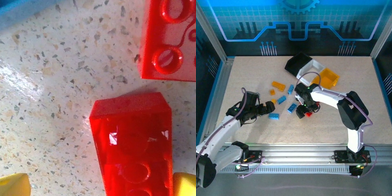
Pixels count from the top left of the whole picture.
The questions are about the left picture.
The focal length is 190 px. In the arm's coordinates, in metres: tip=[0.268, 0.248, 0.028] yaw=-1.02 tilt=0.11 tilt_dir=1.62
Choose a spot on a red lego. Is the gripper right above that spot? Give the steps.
Red lego: at (134, 158)
Spot straight below the gripper: (99, 182)
Gap right in the image ≈ 0.016 m
Gap up in the image ≈ 0.017 m
Image right, in the arm's axes = (cos(yaw), sin(yaw)) = (cos(-1.02), sin(-1.02)) = (0.523, -0.852)
Image up, in the arm's axes = (-sin(yaw), cos(yaw)) = (0.852, 0.523)
Move = gap right × image right + gap up × image up = 0.016 × (0.523, -0.852) + 0.017 × (0.852, 0.523) = (0.023, -0.005) m
New position = tip + move = (0.268, 0.248) + (0.023, -0.005) = (0.291, 0.243) m
Length of the move = √(0.023² + (-0.005)²) = 0.024 m
Lined up (within 0.02 m)? 0.024 ≥ 0.02, so no
